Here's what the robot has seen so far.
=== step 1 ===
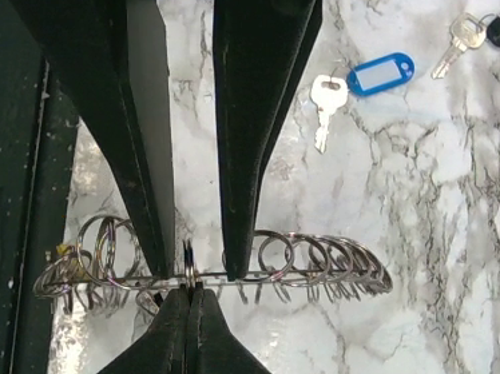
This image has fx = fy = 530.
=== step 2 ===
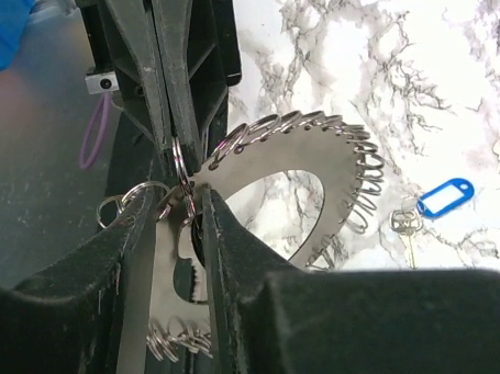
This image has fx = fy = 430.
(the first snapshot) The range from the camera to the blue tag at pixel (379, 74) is 0.36 meters.
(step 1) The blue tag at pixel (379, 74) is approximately 0.02 meters in width.
